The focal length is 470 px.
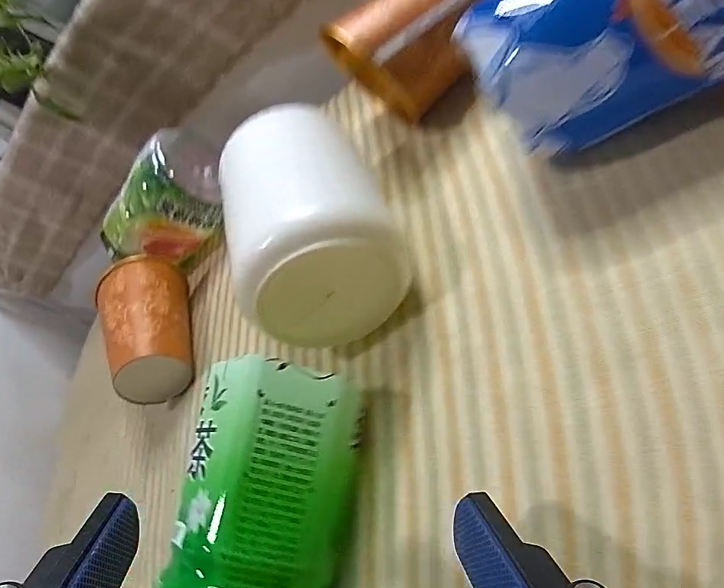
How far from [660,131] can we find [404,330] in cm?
13.6

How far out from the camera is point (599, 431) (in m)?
0.124

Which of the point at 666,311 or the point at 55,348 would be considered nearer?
the point at 666,311

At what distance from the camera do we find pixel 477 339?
0.167m

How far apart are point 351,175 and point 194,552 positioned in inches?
5.68

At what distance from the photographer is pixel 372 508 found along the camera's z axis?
0.162m

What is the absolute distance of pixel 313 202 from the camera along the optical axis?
0.526 ft

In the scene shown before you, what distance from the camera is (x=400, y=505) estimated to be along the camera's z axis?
6.13 inches

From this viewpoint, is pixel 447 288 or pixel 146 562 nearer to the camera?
pixel 447 288

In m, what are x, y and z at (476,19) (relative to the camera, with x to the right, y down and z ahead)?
(0.042, -0.096, 0.141)

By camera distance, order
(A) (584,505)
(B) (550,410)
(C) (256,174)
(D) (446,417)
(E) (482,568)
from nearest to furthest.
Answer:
1. (E) (482,568)
2. (A) (584,505)
3. (B) (550,410)
4. (D) (446,417)
5. (C) (256,174)

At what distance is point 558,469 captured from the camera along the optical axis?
127mm

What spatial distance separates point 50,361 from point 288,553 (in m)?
0.560

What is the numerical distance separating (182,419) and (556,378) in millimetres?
230

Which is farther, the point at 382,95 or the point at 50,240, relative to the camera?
the point at 50,240

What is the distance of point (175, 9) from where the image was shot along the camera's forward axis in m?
0.285

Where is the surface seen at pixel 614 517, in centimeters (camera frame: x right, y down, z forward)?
(7.4, 5.9, 10.9)

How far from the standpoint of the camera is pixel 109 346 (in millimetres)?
268

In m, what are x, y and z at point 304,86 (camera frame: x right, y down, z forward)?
(-0.041, -0.171, 0.357)

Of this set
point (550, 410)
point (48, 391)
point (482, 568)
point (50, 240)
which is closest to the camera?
point (482, 568)

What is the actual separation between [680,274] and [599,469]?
6.7 centimetres

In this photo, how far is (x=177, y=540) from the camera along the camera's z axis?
13.1cm

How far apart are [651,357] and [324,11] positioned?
0.312 m
